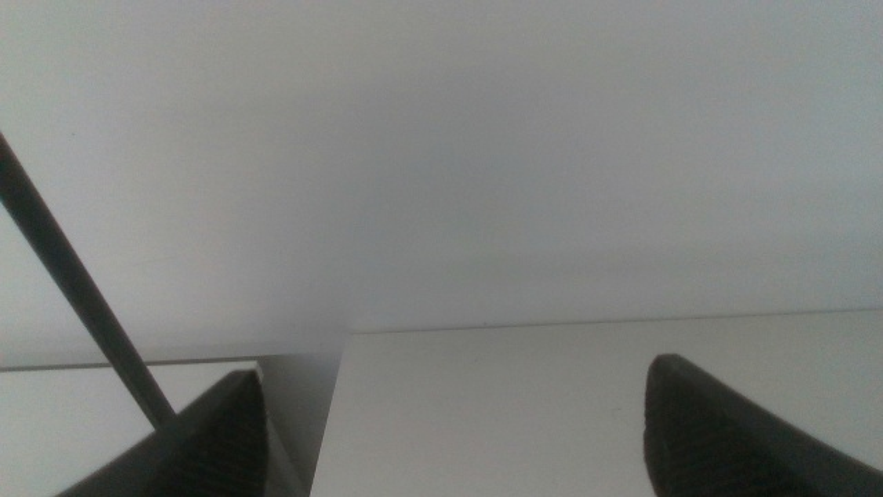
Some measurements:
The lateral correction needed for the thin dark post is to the left.
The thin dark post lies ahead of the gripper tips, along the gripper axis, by twenty centimetres.
